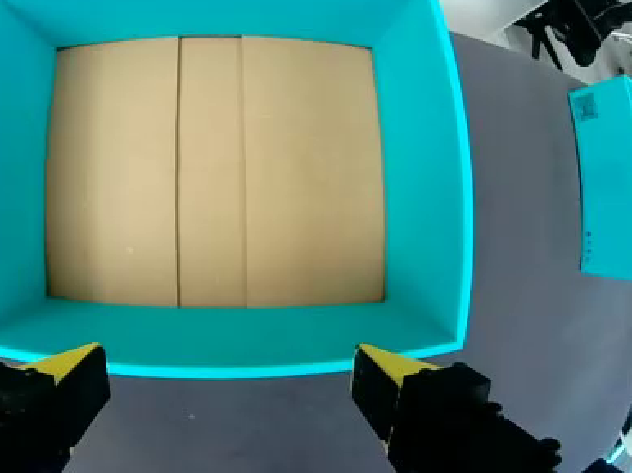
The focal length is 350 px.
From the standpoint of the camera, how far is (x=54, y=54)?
0.256 meters

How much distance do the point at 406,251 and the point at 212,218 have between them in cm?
18.8

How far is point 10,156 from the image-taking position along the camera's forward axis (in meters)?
0.206

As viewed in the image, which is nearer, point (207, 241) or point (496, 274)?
point (207, 241)

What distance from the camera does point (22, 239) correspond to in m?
0.230

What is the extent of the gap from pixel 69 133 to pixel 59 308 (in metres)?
0.180

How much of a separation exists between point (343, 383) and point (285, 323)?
137 mm

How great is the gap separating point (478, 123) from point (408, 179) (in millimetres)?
179

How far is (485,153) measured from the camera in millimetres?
402

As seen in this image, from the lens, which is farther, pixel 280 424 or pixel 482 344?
pixel 482 344

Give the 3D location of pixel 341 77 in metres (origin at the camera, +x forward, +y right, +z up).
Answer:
(0.342, 0.034, 0.166)

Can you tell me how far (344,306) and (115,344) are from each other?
0.217 meters

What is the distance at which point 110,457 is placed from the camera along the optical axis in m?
0.305

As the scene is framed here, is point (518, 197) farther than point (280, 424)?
Yes

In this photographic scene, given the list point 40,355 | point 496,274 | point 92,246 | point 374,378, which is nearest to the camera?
point 374,378

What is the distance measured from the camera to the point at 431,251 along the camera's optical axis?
0.916 feet

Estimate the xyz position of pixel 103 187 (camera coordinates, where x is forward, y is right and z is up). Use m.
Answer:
(0.287, -0.203, 0.047)

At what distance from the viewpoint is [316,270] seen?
34.4 cm

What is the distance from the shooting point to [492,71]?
40.6 centimetres

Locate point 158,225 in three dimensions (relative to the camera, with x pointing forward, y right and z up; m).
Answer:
(0.303, -0.149, 0.010)

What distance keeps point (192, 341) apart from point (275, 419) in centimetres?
18.3

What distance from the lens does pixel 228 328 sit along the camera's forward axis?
26.6 centimetres

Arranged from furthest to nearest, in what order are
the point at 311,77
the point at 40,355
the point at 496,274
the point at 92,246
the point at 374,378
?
the point at 496,274
the point at 311,77
the point at 92,246
the point at 40,355
the point at 374,378
